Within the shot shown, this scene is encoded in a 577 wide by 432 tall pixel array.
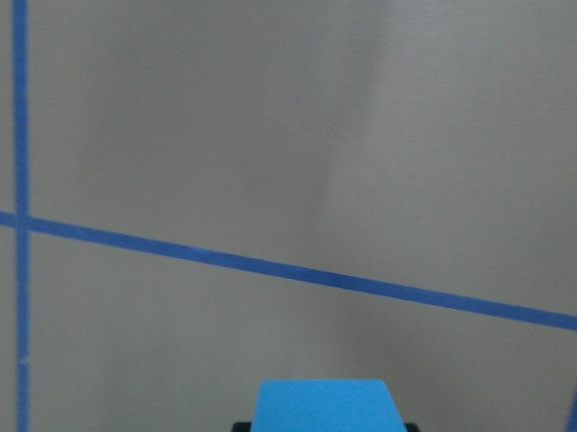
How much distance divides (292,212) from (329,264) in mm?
43

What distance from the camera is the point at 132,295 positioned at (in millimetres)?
297

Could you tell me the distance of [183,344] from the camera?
30.0cm

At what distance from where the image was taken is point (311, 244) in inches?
11.07

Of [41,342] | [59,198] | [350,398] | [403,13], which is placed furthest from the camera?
[41,342]

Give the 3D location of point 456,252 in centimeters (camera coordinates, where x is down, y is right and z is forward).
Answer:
(2.4, 11.0, 27.5)

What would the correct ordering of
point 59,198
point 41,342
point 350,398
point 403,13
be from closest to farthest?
point 350,398 < point 403,13 < point 59,198 < point 41,342

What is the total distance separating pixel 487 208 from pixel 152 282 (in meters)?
0.229

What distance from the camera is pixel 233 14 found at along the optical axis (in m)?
0.257

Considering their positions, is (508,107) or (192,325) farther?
(192,325)

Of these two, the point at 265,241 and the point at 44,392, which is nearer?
the point at 265,241

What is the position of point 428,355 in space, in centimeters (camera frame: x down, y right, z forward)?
(9.6, 9.6, 28.9)

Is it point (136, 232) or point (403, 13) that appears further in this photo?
point (136, 232)

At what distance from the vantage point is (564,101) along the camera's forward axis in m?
0.252

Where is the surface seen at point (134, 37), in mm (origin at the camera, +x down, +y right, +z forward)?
(-112, -97, 264)

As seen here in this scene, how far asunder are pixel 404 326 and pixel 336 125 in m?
0.143

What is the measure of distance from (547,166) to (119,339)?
1.015 feet

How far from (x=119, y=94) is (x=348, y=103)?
0.147 metres

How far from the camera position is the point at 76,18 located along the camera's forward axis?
26.5 centimetres

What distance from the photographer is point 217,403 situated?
307 millimetres

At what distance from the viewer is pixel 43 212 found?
0.290 m

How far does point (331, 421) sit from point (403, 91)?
196 mm

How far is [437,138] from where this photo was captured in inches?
10.32
